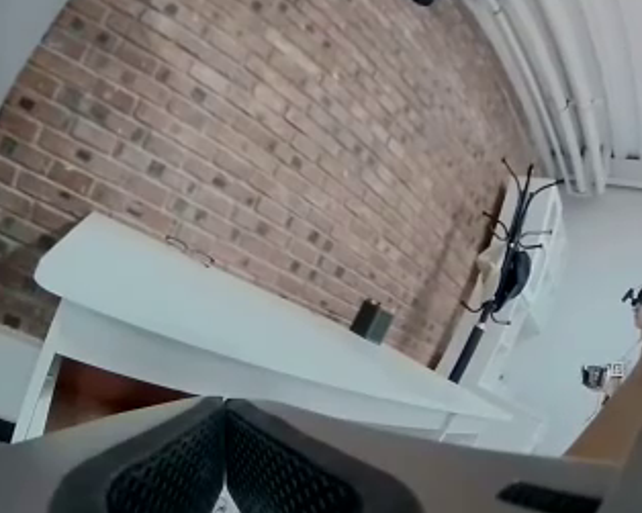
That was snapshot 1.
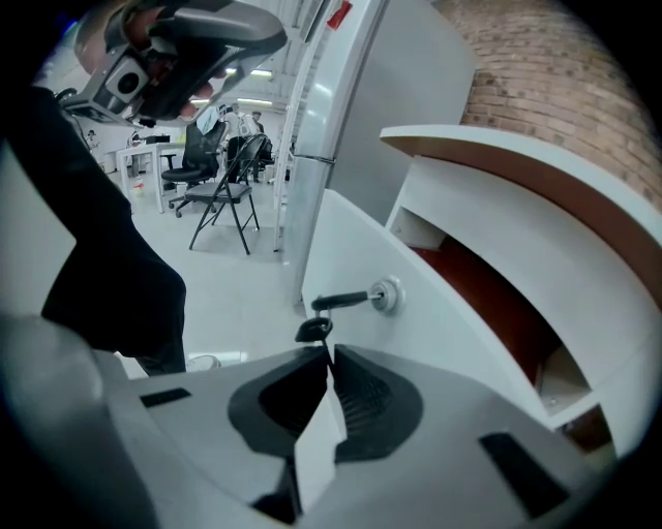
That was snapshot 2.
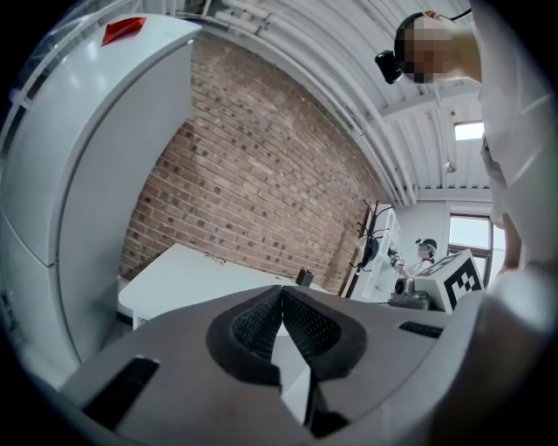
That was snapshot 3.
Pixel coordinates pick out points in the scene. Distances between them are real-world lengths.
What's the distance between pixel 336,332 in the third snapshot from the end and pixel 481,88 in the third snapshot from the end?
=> 63.3 inches
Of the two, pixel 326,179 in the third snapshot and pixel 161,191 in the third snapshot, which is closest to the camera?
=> pixel 161,191 in the third snapshot
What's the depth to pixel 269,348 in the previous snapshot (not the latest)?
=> 23.2 inches
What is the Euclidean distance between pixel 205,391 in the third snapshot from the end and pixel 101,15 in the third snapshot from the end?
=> 34.5 inches
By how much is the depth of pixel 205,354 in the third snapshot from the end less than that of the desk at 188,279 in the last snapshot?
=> 5.2 inches
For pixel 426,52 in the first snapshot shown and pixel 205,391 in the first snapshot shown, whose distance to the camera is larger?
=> pixel 426,52 in the first snapshot shown
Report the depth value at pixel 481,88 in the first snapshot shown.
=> 63.7 inches
